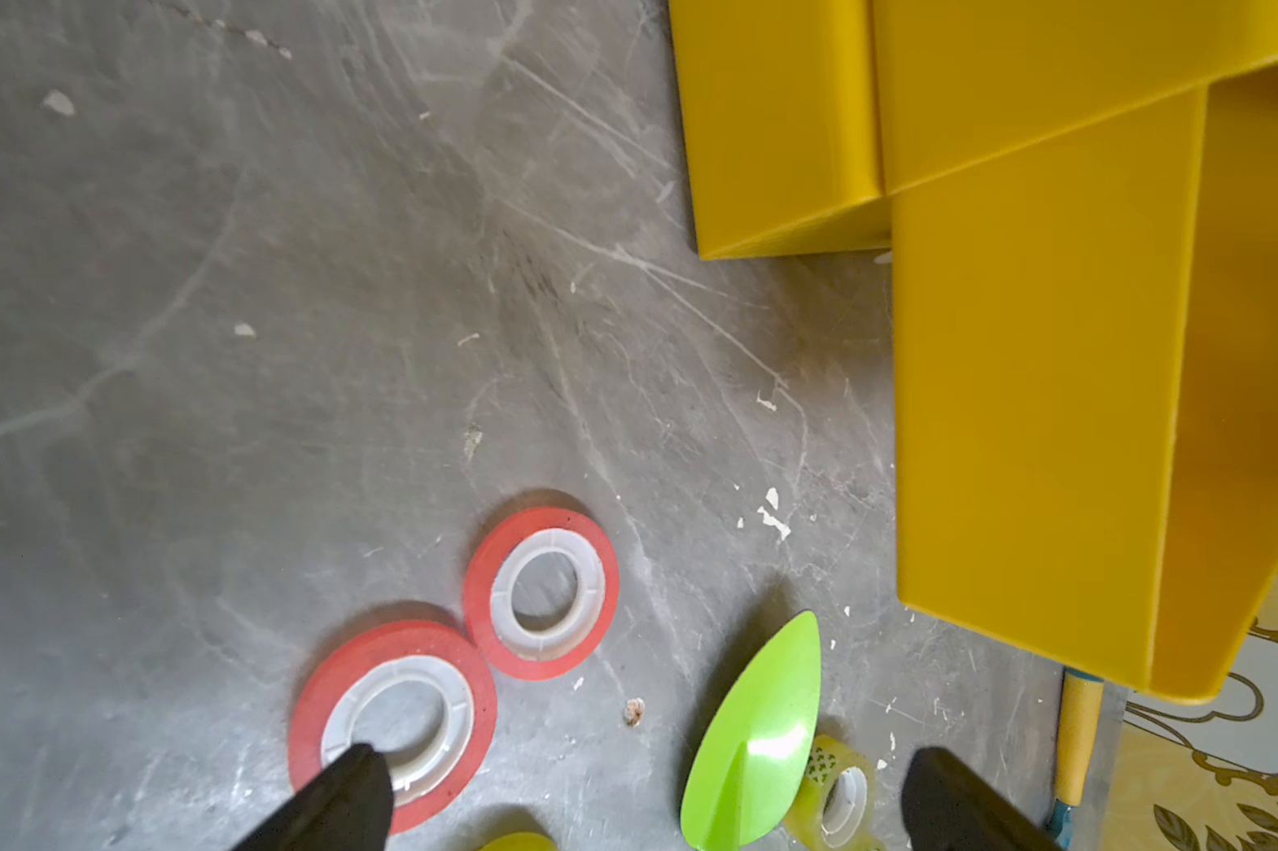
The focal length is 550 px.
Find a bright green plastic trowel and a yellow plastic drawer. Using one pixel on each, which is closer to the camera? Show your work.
Bright green plastic trowel: pixel (751, 759), depth ≈ 24.3 cm
Yellow plastic drawer: pixel (1104, 268), depth ≈ 10.9 cm
Comparison: 10.9 < 24.3
Answer: yellow plastic drawer
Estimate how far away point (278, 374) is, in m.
0.14
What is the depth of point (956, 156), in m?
0.12
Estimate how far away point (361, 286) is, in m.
0.15
